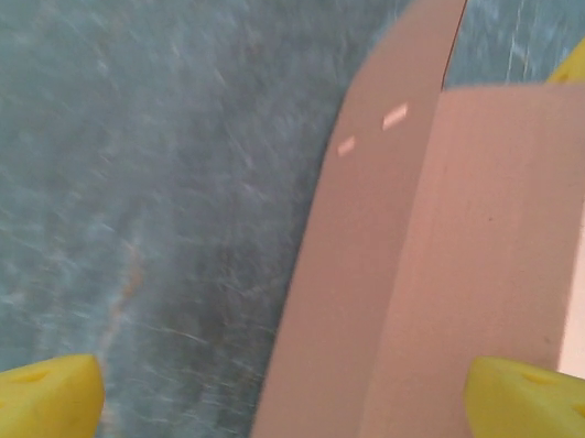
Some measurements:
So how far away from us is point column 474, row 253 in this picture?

0.108m

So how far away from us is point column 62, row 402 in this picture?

0.078m

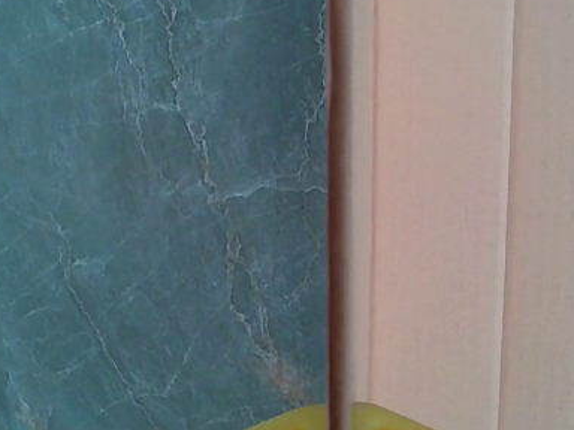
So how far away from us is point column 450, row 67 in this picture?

0.161m

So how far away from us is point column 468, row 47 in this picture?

0.159m

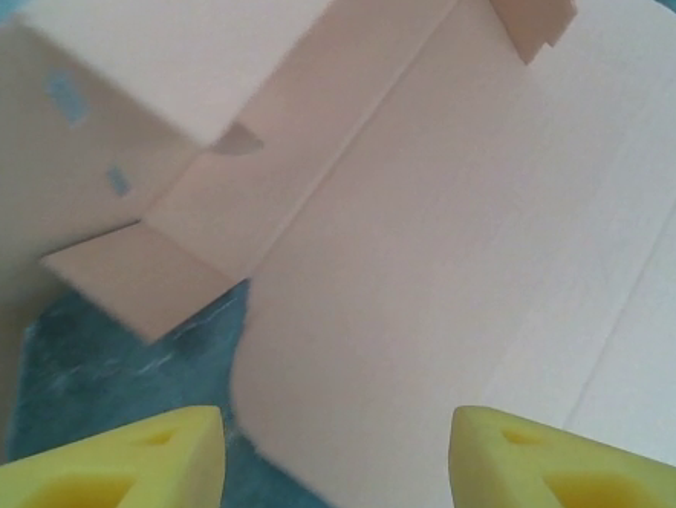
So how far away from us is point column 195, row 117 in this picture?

0.094m

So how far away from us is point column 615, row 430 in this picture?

0.182m

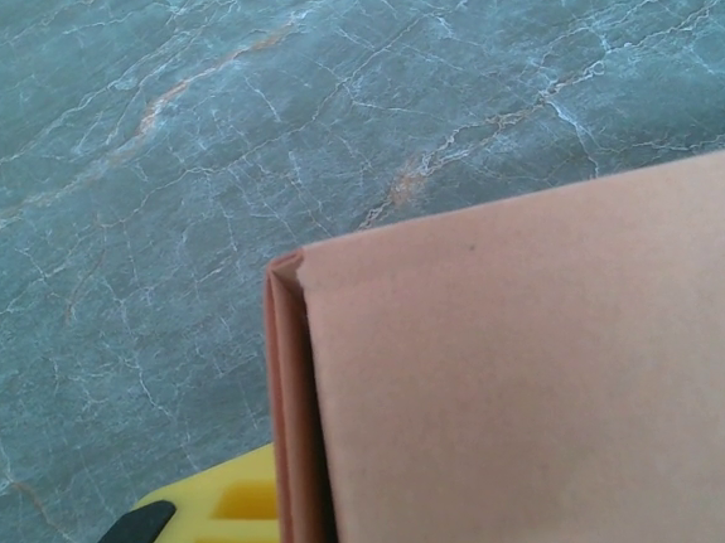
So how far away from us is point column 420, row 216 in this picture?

0.166m

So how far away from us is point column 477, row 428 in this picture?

0.046m

